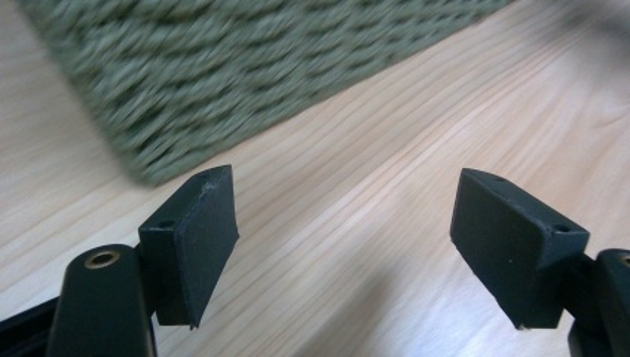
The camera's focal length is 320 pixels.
camera-nearest of the spot at pixel [434, 97] and the spot at pixel [554, 46]: the spot at pixel [434, 97]
camera-nearest of the spot at pixel [424, 235] and the spot at pixel [498, 43]: the spot at pixel [424, 235]
camera-nearest of the spot at pixel [5, 240] and the spot at pixel [42, 97]: the spot at pixel [5, 240]
distance the spot at pixel [42, 97] to the spot at pixel [424, 235]: 18 cm
